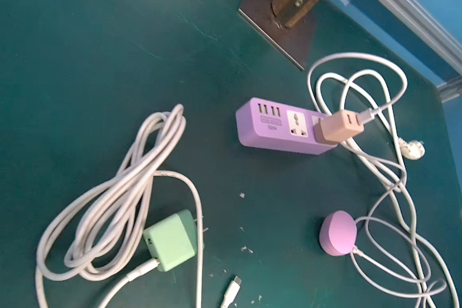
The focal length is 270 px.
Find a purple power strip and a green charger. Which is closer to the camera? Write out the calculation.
Purple power strip: pixel (276, 126), depth ≈ 32.9 cm
Green charger: pixel (170, 237), depth ≈ 23.8 cm
Compare the depths: 23.8 < 32.9
Answer: green charger
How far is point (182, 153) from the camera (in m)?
0.293
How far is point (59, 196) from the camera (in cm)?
22.8
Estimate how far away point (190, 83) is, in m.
0.321
